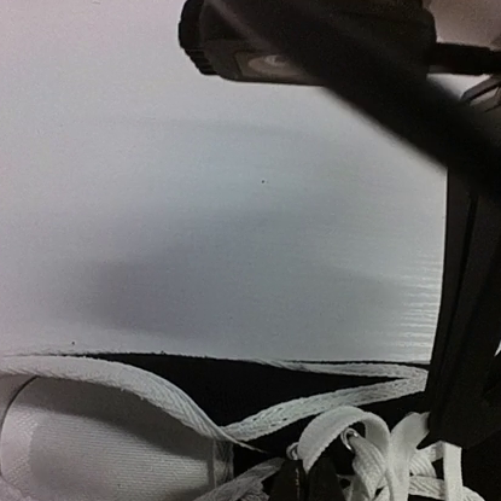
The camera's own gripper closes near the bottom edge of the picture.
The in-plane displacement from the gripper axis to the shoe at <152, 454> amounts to 0.052 meters to the left and 0.021 meters down.
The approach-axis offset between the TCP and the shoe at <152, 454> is 0.021 meters.
